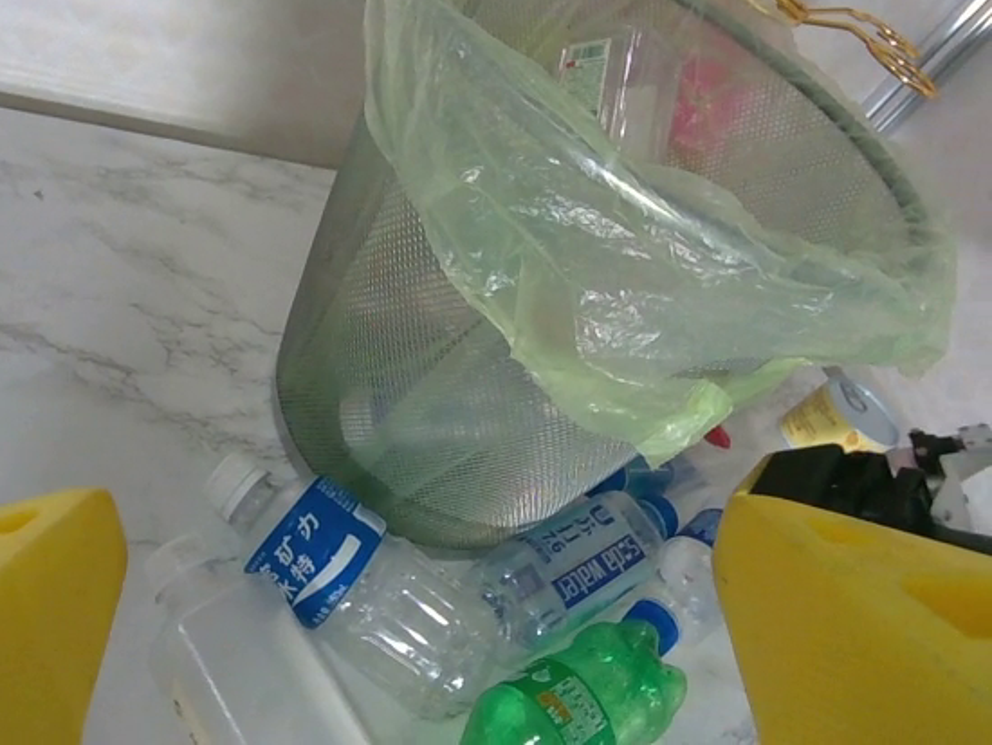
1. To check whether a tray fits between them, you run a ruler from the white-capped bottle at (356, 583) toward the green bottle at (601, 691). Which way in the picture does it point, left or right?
right
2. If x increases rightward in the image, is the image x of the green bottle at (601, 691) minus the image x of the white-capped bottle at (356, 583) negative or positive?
positive
